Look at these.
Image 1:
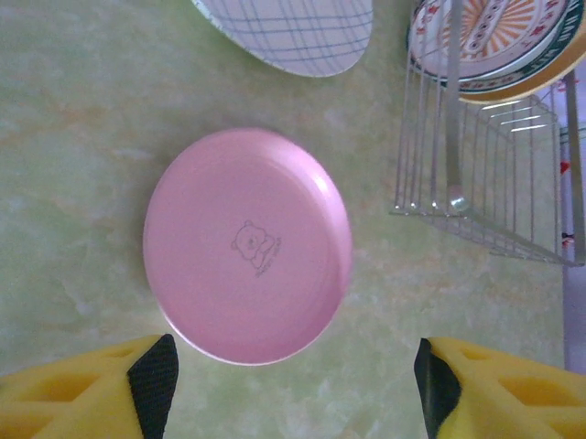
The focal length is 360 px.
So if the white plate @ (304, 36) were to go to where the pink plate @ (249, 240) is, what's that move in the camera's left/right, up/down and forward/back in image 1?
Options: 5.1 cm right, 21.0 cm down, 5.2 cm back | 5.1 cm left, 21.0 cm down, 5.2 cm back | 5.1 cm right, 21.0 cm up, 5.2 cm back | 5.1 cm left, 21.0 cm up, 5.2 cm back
5.1 cm left, 21.0 cm down, 5.2 cm back

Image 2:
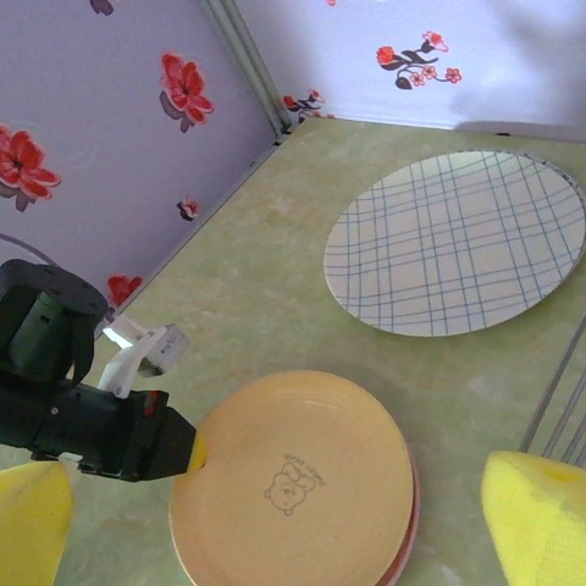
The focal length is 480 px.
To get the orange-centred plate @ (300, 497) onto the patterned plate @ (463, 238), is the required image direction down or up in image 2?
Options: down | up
up

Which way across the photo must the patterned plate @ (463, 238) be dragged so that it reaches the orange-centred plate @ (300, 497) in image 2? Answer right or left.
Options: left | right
left

